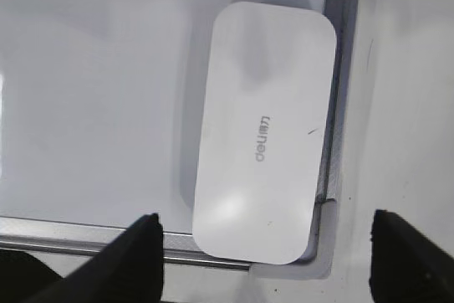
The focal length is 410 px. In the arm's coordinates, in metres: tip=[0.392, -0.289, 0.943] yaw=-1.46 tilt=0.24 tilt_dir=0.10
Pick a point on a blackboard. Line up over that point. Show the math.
Blackboard: at (93, 75)
Where the gripper would land: (261, 170)
Offset right in the image: about -0.095 m
Offset up in the image: about 0.047 m
Image right, in the arm's axes = (cos(yaw), sin(yaw)) = (cos(-1.46), sin(-1.46)) = (0.111, -0.994)
Image up, in the arm's axes = (-sin(yaw), cos(yaw)) = (0.994, 0.111)
Move = offset right * image right + offset up * image up = -0.095 * (0.111, -0.994) + 0.047 * (0.994, 0.111) = (0.036, 0.100) m
Target = tip + move = (0.392, -0.289) + (0.036, 0.100) = (0.428, -0.189) m
Distance to move = sqrt(0.036^2 + 0.100^2) = 0.106 m
Lined up before the move (within 0.02 m)? 0.106 >= 0.02, so no
